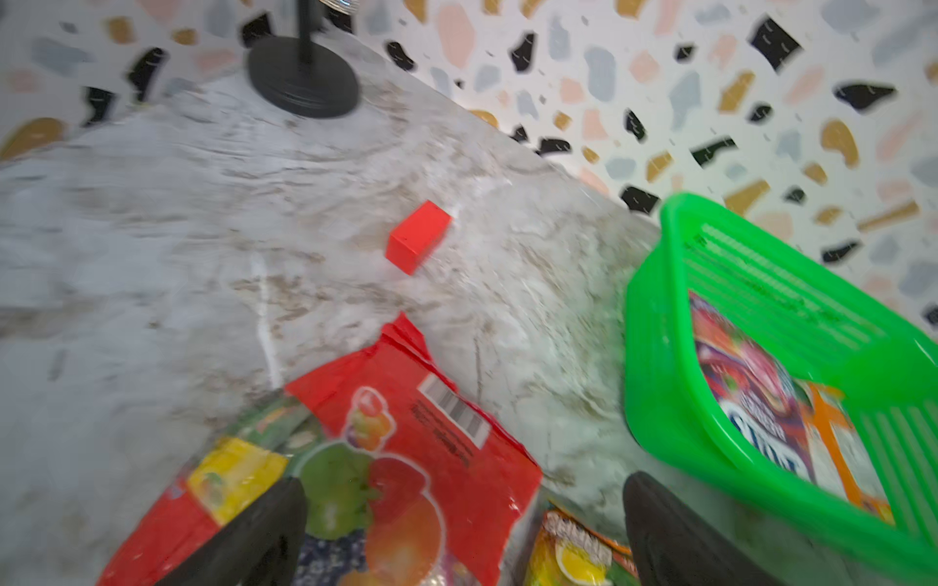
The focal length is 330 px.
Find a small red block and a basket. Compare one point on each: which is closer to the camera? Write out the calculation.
Small red block: at (418, 233), depth ~ 26.7 cm
Basket: at (842, 343), depth ~ 36.7 cm
Comparison: 26.7 < 36.7
Answer: small red block
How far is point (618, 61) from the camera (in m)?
0.382
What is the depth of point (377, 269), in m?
0.270
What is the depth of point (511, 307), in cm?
30.1
